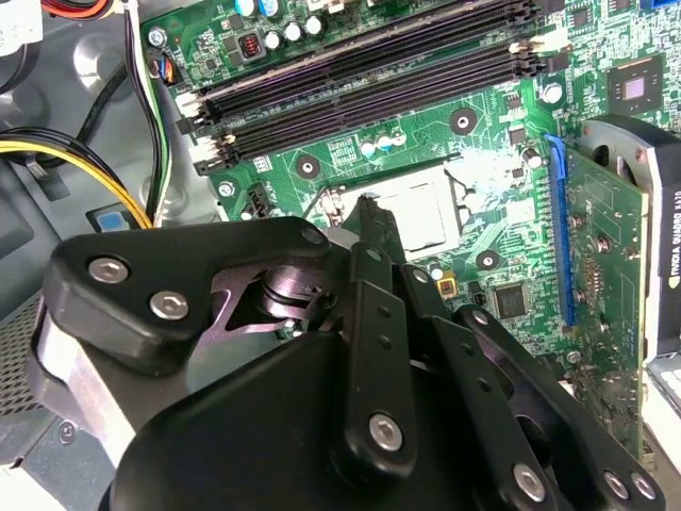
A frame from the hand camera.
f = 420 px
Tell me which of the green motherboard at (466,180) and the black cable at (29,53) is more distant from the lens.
The green motherboard.
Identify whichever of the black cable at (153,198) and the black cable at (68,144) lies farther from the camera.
The black cable at (153,198).
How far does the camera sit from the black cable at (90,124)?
21.1 cm.
